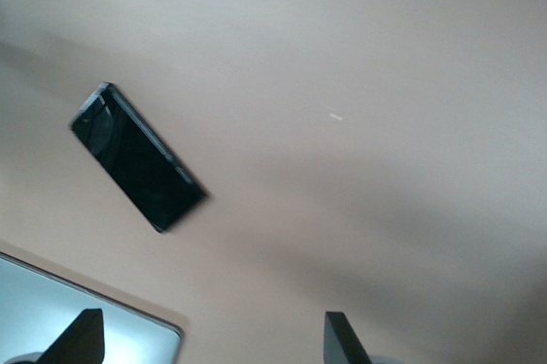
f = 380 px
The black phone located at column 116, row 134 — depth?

~40.1cm

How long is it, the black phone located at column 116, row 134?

~16.0cm

